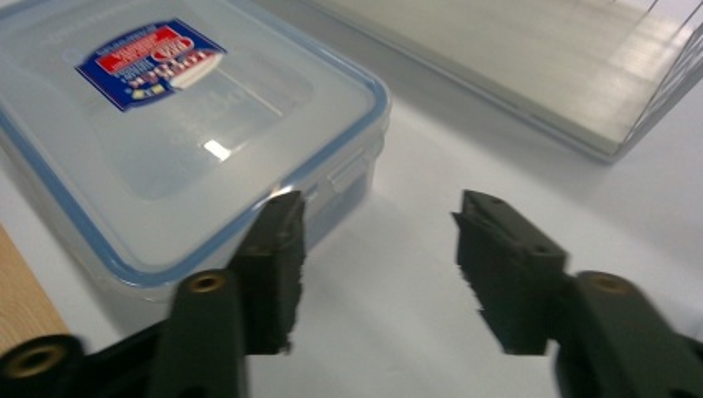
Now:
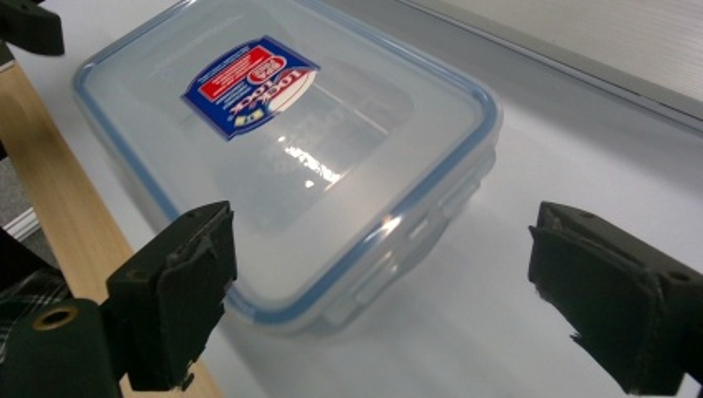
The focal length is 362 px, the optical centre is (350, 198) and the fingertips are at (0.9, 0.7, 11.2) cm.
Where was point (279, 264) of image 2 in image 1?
[165, 230]
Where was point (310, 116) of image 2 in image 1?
[211, 95]
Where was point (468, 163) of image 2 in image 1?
[357, 142]
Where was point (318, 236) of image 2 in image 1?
[207, 203]
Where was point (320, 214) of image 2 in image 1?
[212, 184]
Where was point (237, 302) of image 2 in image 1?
[117, 268]
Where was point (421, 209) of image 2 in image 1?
[311, 181]
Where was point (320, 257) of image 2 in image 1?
[208, 225]
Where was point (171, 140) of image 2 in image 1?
[59, 108]
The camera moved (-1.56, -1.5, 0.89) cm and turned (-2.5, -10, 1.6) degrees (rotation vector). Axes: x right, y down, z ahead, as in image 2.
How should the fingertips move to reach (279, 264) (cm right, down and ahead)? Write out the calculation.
Same point in image 1: (165, 230)
Lens distortion: small
Without the rotation = (165, 230) rotated by (2.5, 10, -1.6) degrees = (240, 216)
Disparity in y = 216 - 264 = -48 px
Pixels from centre = 216 - 198 = 18 px
Depth = (focal length * move down - pixels from centre * move ahead) / disparity = (362 * (-1.5) - 18 * 0.89) / (-48) = (-543 - 16.02) / (-48) = -559.02 / (-48) = 11.6 cm
Right of the camera = (x - centre x) * depth / focal length = (279 - 350) * 11.6 / 362 = -2.3 cm
Down from the camera = (y - centre y) * depth / focal length = (264 - 198) * 11.6 / 362 = 2.1 cm
Offset = (right, down, depth) - fingertips = (-2.3, 2.1, 11.6) - (0.9, 0.7, 11.2) = (-3.2, 1.4, 0.4) cm
Between the fingers? maybe
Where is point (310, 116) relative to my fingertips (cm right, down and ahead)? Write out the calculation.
Same point in image 1: (211, 95)
Lens distortion: small
Without the rotation = (211, 95) rotated by (2.5, 10, -1.6) degrees = (275, 86)
Disparity in x = 275 - 310 = -35 px
Pixels from centre = 275 - 350 = -75 px
Depth = (focal length * move right - pixels from centre * move ahead) / disparity = (362 * (-1.56) - (-75) * 0.89) / (-35) = (-564.72 - (-66.75)) / (-35) = -497.97 / (-35) = 14.2 cm
Right of the camera = (x - centre x) * depth / focal length = (310 - 350) * 14.2 / 362 = -1.6 cm
Down from the camera = (y - centre y) * depth / focal length = (116 - 198) * 14.2 / 362 = -3.2 cm
Offset = (right, down, depth) - fingertips = (-1.6, -3.2, 14.2) - (0.9, 0.7, 11.2) = (-2.5, -3.9, 3.0) cm
Between the fingers? no
